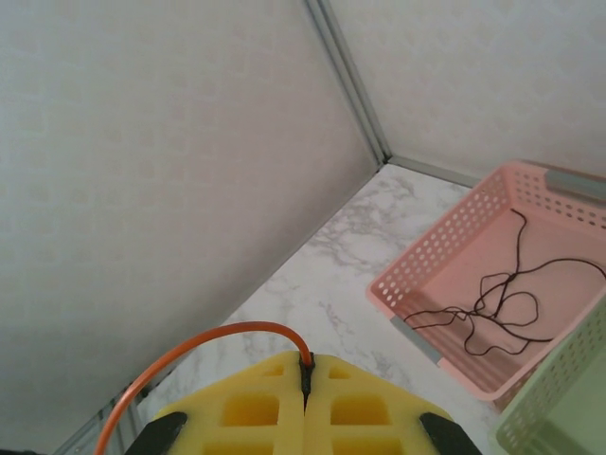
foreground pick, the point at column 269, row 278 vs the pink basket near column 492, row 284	the pink basket near column 492, row 284
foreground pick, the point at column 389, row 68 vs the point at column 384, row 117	the point at column 389, row 68
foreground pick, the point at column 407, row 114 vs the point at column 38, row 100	the point at column 38, row 100
